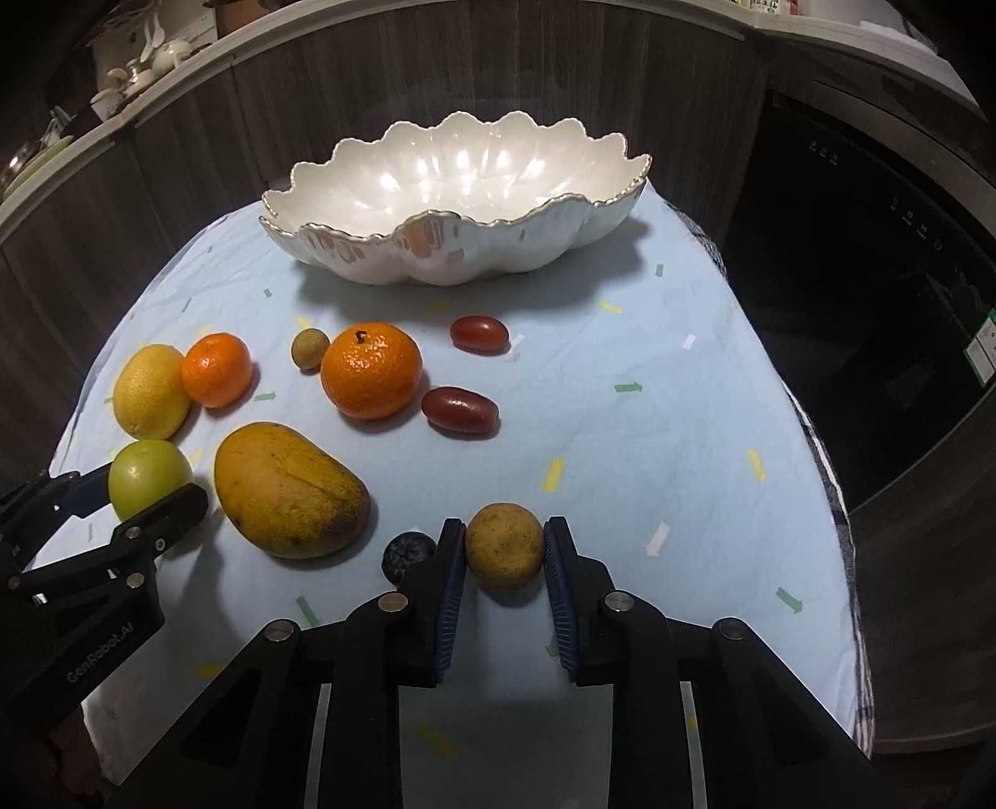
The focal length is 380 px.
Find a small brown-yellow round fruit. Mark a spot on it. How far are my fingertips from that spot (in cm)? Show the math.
Where the fingertips would meet: at (507, 535), depth ~ 12.9 cm
Small brown-yellow round fruit: at (505, 548), depth ~ 10.5 cm
Ahead = object depth - fingertip depth = 10.5 - 12.9 = -2.4 cm
Right of the fingertips ~ -0.1 cm
Down from the fingertips ~ -0.3 cm
Straight-line distance = sqrt(ahead**2 + right**2 + down**2) = sqrt((-2.4)**2 + (-0.1)**2 + (-0.3)**2) = 2.4 cm
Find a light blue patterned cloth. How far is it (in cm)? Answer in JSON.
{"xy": [653, 404], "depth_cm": 17.0}
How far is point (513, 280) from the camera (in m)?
0.23
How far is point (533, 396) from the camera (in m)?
0.18
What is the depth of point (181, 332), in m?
0.22
